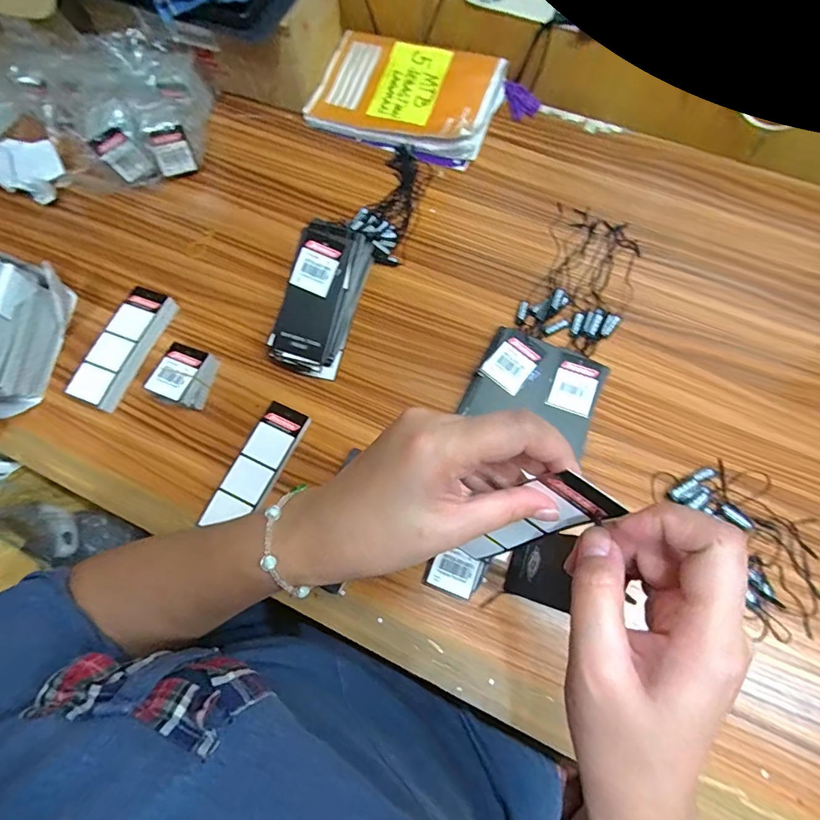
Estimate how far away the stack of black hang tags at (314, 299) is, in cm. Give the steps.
Opposite edges: (345, 224), (296, 370)
Physical span ≈ 14.0 cm
Span in pixels = √((345 − 296)² + (370 − 224)²) = 154 px
Focal length ≈ 460 px
Depth = focal length × physical span / span in pixels = 460 × 14.0 / 154 = 41.8 cm
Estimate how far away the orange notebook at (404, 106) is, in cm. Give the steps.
Opposite edges: (324, 71), (497, 110)
Physical span ≈ 20.5 cm
Span in pixels = √((497 − 324)² + (110 − 71)²) = 177 px
Depth = focal length × physical span / span in pixels = 460 × 20.5 / 177 = 53.3 cm
